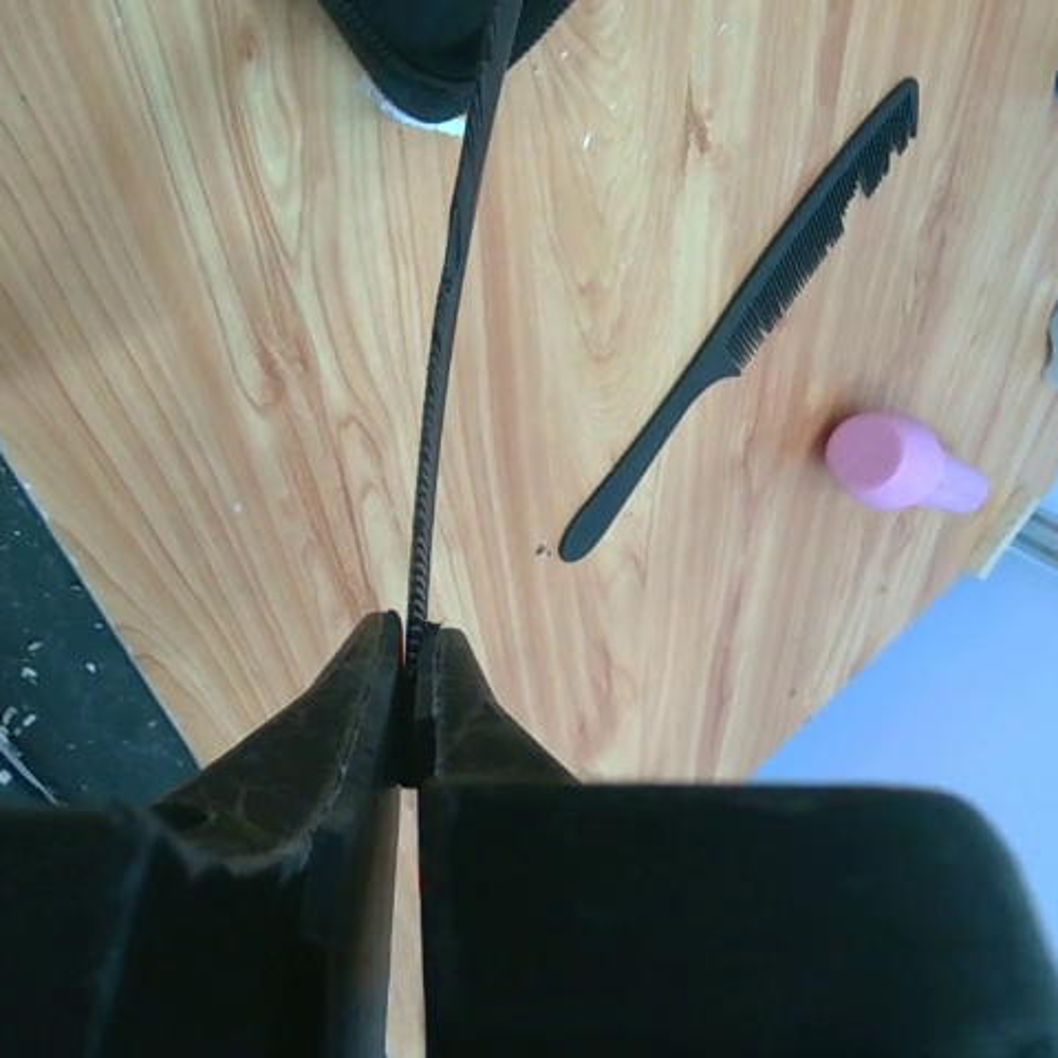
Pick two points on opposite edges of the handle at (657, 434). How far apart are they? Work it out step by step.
Real size: about 9.0 cm
Edge pixels: (558, 556), (719, 360)
Apparent size = sqrt((719 - 558)^2 + (556 - 360)^2) = 254 px
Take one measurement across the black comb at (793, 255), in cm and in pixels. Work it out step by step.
Real size: about 20.4 cm
Edge pixels: (572, 560), (916, 88)
Apparent size = sqrt((916 - 572)^2 + (560 - 88)^2) = 584 px
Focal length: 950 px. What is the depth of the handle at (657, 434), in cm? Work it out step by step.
Depth = focal length * real size / apparent size = 950 * 9.0 / 254 = 33.7 cm
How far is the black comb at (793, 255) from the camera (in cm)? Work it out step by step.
Depth = focal length * real size / apparent size = 950 * 20.4 / 584 = 33.2 cm
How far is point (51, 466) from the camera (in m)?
0.194
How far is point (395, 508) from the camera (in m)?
0.271
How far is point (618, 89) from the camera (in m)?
0.240
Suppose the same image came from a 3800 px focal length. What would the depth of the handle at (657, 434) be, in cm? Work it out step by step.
Depth = focal length * real size / apparent size = 3800 * 9.0 / 254 = 134.6 cm
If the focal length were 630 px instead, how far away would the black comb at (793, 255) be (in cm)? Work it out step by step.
Depth = focal length * real size / apparent size = 630 * 20.4 / 584 = 22.0 cm
